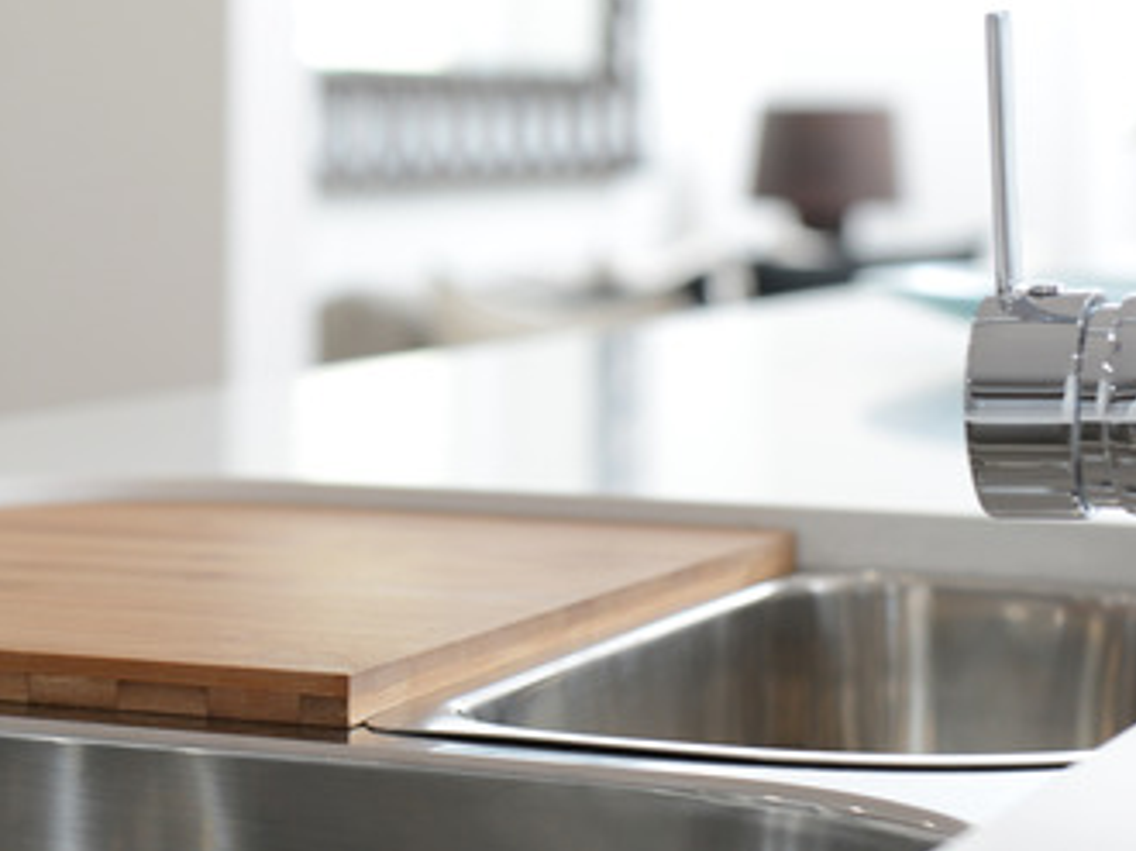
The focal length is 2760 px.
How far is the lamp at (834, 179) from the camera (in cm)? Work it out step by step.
Opposite edges: (753, 171), (898, 171)
Physical size: about 31.3 cm
Size in the image = 898 - 753 = 145 px
Depth = focal length * physical size / size in the image = 2760 * 31.3 / 145 = 595.8 cm
